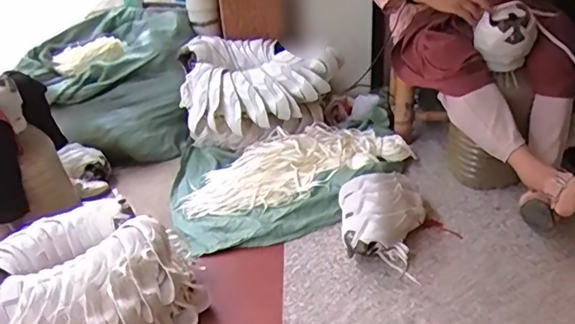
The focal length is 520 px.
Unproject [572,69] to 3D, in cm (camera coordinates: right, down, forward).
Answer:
(68.8, -22.2, 126.1)

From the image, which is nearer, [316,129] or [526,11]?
[526,11]

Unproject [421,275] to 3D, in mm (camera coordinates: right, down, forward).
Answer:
(308, 260, 1198)

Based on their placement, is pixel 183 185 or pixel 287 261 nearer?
pixel 287 261

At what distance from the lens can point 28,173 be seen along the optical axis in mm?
1671

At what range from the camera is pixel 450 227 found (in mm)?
1312

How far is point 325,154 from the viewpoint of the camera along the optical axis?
149.9cm

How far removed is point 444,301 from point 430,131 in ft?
2.478

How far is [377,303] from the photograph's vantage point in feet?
3.724

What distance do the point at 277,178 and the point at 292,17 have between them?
558 millimetres

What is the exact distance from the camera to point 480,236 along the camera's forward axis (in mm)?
1279

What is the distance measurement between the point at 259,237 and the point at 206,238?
0.471ft

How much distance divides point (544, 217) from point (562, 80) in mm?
349

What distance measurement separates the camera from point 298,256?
1.271 m

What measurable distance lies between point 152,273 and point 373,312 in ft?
1.540

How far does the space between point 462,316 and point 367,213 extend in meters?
0.292

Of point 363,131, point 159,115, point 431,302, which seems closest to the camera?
point 431,302

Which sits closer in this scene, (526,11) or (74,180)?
(526,11)

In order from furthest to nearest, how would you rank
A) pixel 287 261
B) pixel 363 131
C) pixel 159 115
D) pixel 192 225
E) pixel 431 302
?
pixel 159 115 → pixel 363 131 → pixel 192 225 → pixel 287 261 → pixel 431 302

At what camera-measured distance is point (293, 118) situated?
59.78 inches

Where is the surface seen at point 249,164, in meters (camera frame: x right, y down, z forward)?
(-0.108, 0.008, 1.503)

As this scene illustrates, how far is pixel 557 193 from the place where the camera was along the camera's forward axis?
1.088 meters

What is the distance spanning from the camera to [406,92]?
1.556m
